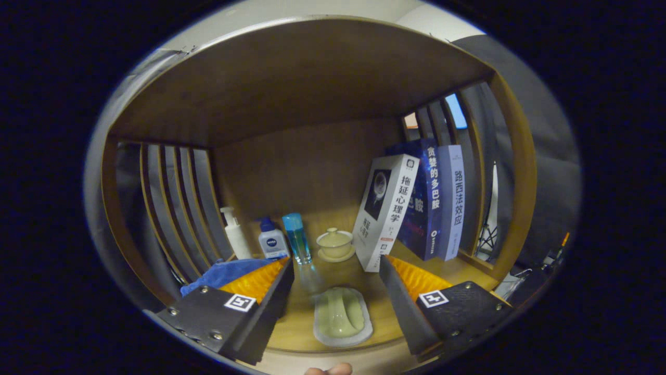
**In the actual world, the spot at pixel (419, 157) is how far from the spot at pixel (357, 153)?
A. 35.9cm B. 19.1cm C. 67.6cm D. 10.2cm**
B. 19.1cm

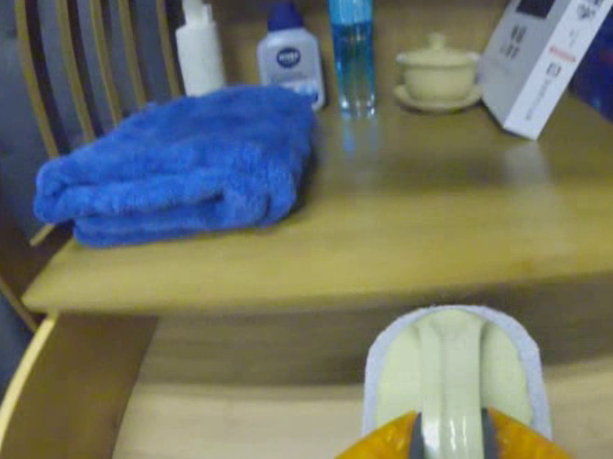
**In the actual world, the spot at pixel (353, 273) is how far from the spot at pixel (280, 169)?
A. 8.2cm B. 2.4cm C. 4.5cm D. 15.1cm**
A. 8.2cm

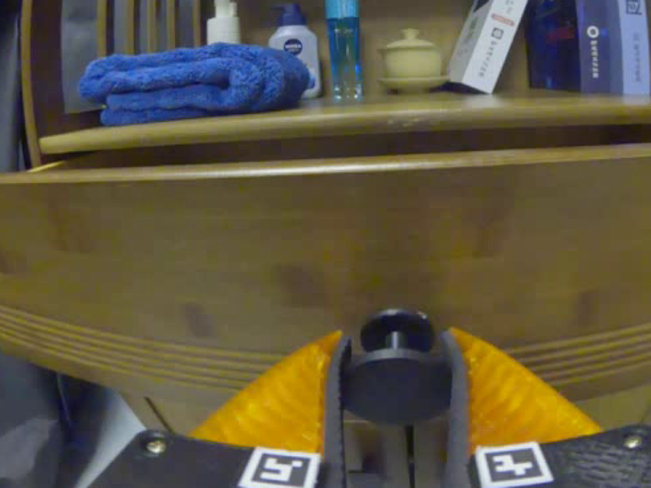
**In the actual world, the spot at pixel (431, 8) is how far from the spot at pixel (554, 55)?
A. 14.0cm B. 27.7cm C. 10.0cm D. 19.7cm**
D. 19.7cm

